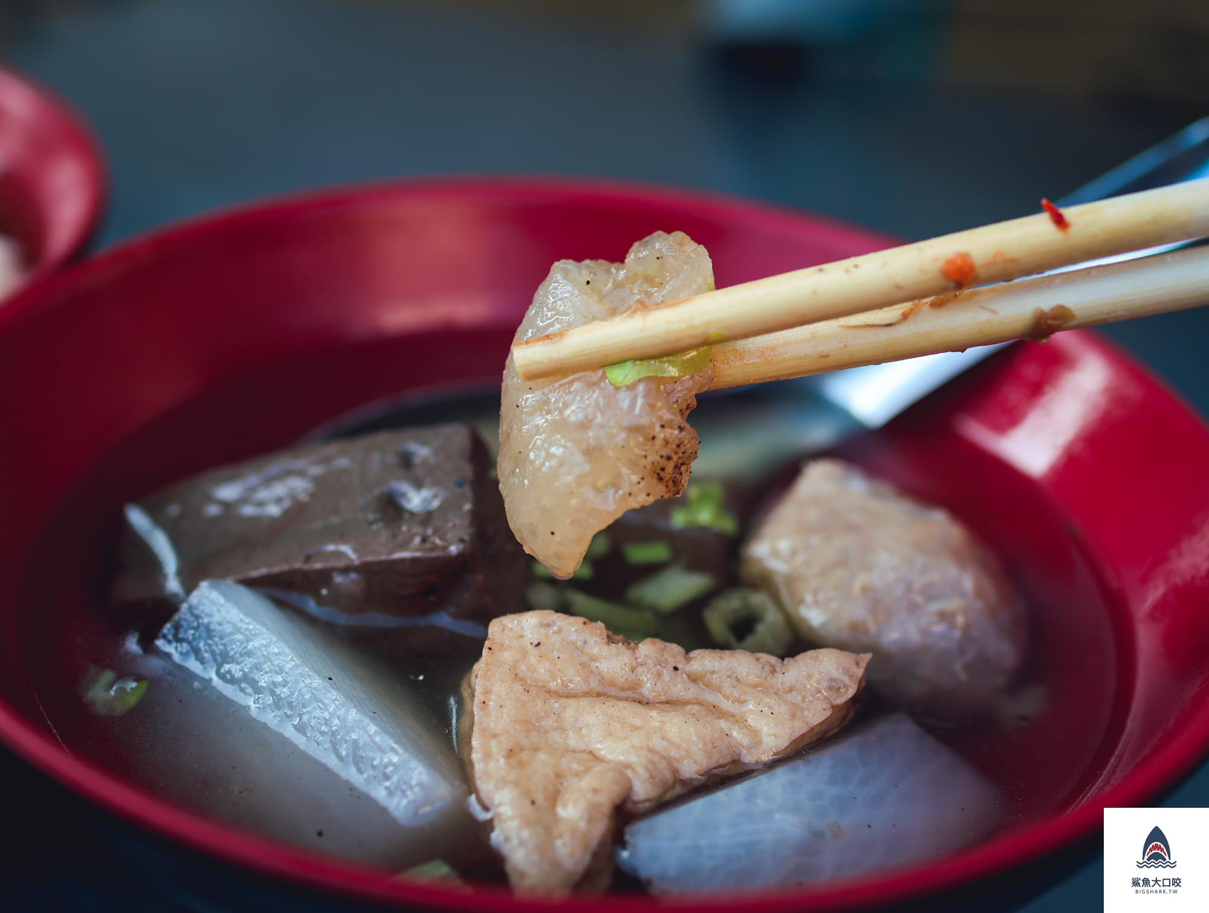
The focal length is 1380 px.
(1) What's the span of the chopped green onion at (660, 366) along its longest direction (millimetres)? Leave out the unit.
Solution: 11
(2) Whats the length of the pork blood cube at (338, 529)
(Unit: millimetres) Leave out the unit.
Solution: 50
